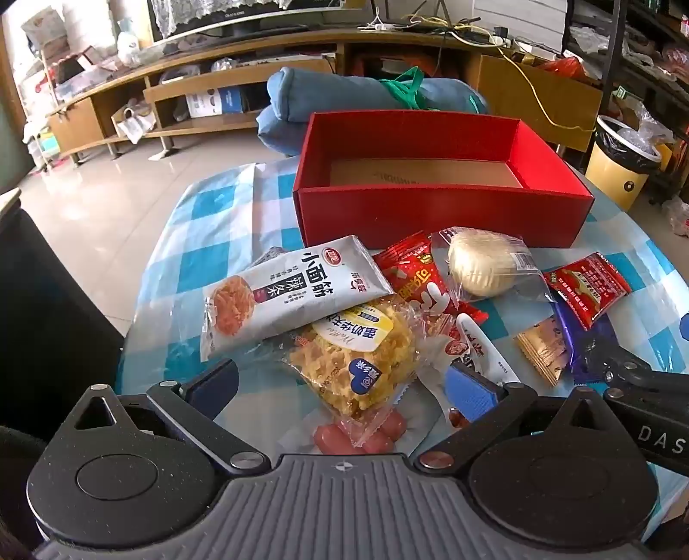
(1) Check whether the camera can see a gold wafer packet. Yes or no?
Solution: Yes.
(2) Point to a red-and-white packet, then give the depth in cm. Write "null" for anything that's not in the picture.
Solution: (414, 280), 24.2 cm
